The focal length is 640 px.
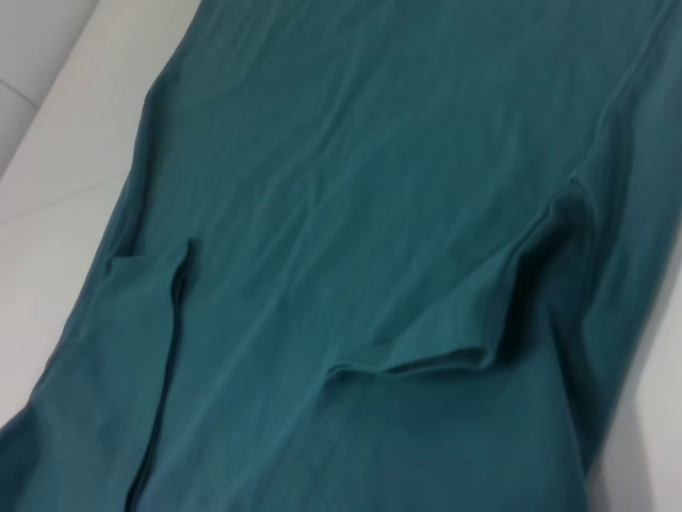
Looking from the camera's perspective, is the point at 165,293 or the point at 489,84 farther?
the point at 165,293

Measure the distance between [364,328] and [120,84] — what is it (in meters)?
0.559

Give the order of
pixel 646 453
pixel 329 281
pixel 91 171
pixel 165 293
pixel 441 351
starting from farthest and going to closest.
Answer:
pixel 91 171
pixel 165 293
pixel 329 281
pixel 441 351
pixel 646 453

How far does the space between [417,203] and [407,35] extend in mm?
143

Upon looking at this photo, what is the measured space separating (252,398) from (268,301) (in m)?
0.056

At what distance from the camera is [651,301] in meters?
0.224

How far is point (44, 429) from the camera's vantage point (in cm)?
41.5

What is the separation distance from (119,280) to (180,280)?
67mm

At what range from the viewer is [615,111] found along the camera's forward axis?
272mm

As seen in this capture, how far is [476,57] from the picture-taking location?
0.351 metres

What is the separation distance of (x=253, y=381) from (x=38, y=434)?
0.184 m

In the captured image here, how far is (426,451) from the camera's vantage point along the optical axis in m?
0.240

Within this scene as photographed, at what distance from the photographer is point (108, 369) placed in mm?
408

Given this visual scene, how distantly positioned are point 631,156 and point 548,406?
107 mm

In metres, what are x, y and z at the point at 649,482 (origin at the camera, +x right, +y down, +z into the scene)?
(0.092, 0.068, 0.198)

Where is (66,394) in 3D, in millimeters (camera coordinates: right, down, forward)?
(-181, 87, 421)

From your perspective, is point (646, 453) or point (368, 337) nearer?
point (646, 453)

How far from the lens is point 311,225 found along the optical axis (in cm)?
36.2

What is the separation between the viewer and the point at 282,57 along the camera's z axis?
1.638ft

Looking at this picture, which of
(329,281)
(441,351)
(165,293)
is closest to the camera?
(441,351)

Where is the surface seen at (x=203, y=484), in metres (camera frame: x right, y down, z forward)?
(-0.067, 0.105, 0.304)

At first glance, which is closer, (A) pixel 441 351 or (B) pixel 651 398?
(B) pixel 651 398

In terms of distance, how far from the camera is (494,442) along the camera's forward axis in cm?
22.3
